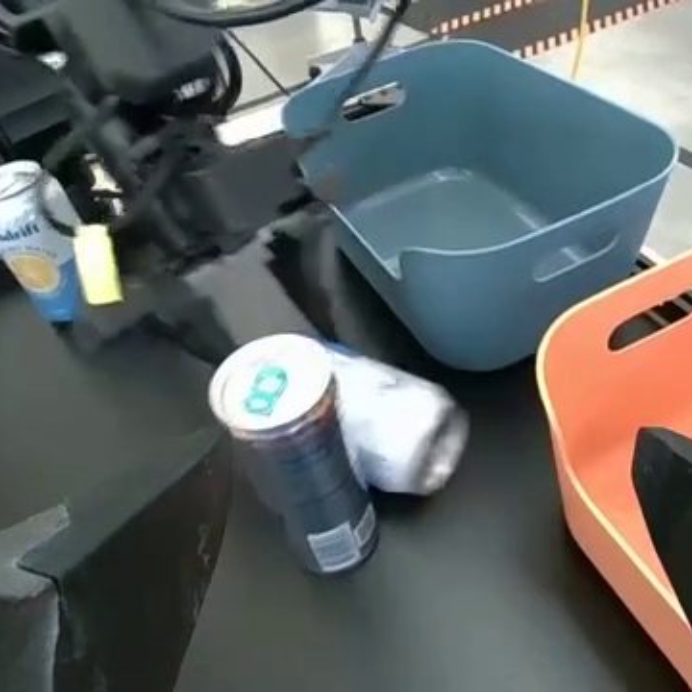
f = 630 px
From the viewpoint of someone facing the lens, which side is the silver can at (400, 416) on when compared to the soda can at (273, 381), right or left?
left
If the soda can at (273, 381) were slid straight toward the silver can at (400, 416), would it move right or left across the image?
right
